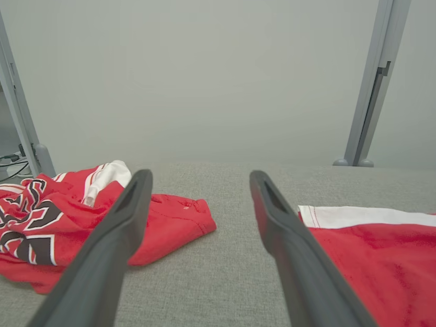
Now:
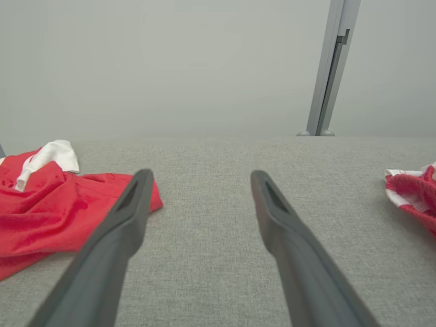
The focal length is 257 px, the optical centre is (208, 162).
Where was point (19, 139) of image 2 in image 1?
[66, 154]
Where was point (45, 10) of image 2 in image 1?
[103, 40]
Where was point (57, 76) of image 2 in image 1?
[108, 99]
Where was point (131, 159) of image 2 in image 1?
[180, 182]
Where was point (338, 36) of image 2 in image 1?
[379, 68]
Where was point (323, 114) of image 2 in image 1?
[361, 143]
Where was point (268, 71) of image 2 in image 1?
[306, 100]
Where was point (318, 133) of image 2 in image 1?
[356, 162]
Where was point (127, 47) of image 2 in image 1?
[174, 75]
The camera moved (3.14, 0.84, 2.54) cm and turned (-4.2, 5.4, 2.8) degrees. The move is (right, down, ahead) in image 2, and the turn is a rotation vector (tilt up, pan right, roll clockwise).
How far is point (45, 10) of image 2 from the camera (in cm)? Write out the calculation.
Same point in image 1: (103, 40)
Lens distortion: too large to triangulate
Depth ≈ 58.6 cm
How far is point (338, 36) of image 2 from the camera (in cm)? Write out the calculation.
Same point in image 1: (379, 68)
Lens distortion: small
Corrected for the turn = (379, 68) rotated by (4.2, -5.4, -2.8) degrees = (346, 44)
Disparity in x = 346 − 338 = 8 px, too small to triangulate
Depth ≈ 60.1 cm
